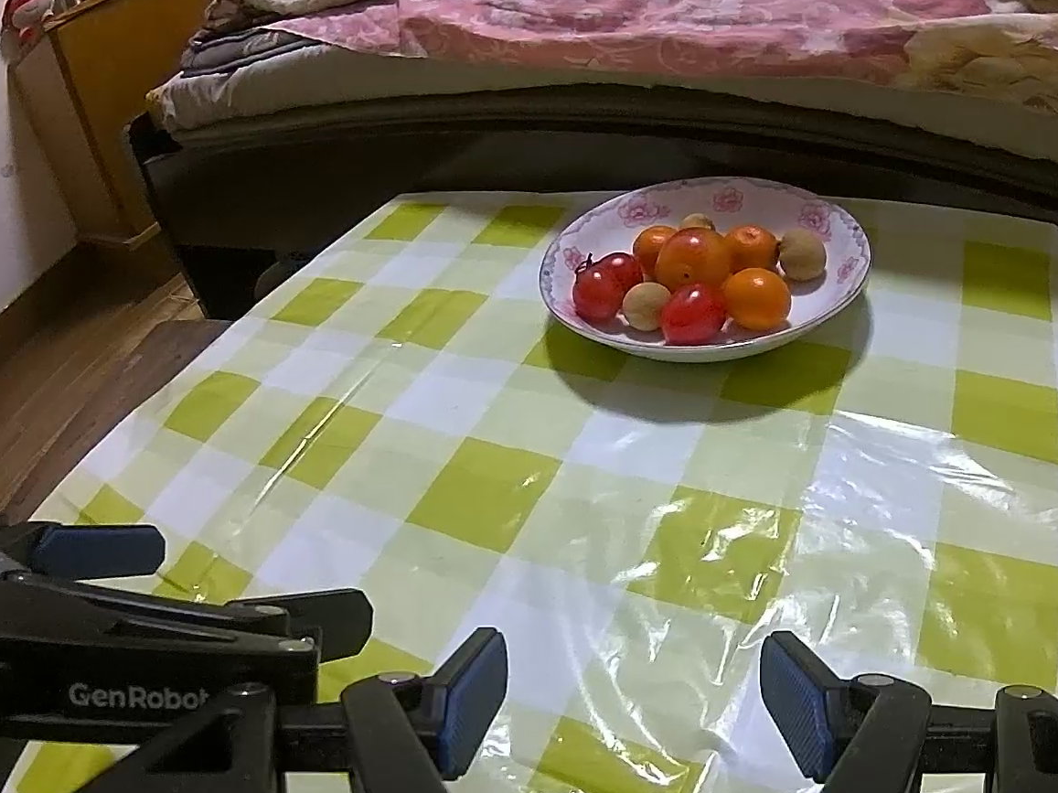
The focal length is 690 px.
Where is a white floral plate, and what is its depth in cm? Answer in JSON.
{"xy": [608, 230], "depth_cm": 40.5}
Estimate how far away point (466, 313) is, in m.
0.404
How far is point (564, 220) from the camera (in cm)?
46.2
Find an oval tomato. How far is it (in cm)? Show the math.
Pixel: (695, 312)
Edges: (660, 314), (726, 314)
Apparent size = 726 - 660 = 66 px
Physical size: about 3.3 cm
Distance from the camera = focal length * physical size / apparent size = 690 * 3.3 / 66 = 34.5 cm
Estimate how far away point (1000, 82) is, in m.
0.291
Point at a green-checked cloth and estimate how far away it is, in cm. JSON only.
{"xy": [924, 485], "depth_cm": 27.2}
